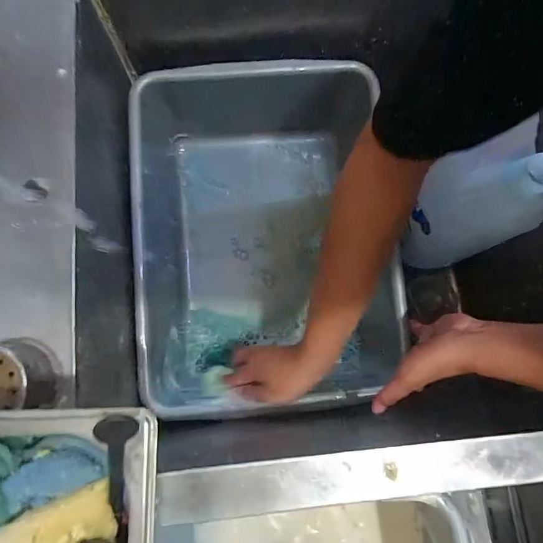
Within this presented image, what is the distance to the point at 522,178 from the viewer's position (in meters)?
0.35

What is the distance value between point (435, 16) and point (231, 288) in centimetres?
46.8

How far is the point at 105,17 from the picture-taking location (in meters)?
0.44

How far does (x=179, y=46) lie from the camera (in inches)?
19.61

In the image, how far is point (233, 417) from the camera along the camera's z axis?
0.45 meters

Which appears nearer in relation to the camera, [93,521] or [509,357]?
[93,521]

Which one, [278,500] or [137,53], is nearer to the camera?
[278,500]

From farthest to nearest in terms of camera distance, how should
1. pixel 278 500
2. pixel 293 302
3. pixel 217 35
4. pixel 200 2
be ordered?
pixel 293 302 > pixel 217 35 > pixel 200 2 > pixel 278 500

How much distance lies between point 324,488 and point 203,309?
352 mm

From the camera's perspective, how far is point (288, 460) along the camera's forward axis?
0.30 metres

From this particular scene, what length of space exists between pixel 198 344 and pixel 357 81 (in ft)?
1.47

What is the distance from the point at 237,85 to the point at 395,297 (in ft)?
1.17

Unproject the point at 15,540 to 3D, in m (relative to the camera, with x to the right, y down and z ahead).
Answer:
(-0.128, 0.135, 0.185)

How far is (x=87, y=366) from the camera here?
1.371 ft

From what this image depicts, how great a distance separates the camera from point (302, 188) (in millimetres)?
627

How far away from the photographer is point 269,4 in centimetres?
45.0

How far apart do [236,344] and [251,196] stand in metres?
0.25

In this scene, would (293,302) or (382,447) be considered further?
(293,302)

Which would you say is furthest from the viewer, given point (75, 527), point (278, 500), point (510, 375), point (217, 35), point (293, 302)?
point (293, 302)

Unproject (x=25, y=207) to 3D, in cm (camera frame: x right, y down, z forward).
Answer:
(-23.2, -6.0, 34.9)

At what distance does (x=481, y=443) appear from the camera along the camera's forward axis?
0.30m

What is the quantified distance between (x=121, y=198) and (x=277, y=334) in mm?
309

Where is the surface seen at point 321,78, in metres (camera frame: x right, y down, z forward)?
(0.068, -0.265, 0.508)
